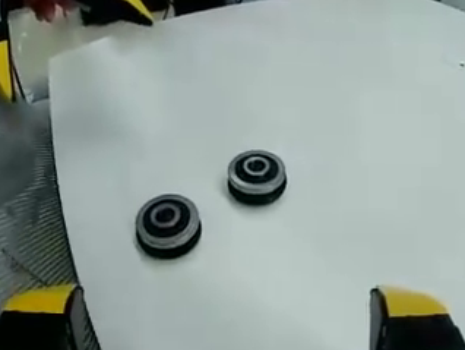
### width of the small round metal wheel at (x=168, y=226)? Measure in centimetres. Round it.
4 cm.

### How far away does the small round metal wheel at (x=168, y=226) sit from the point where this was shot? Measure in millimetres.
186 mm.

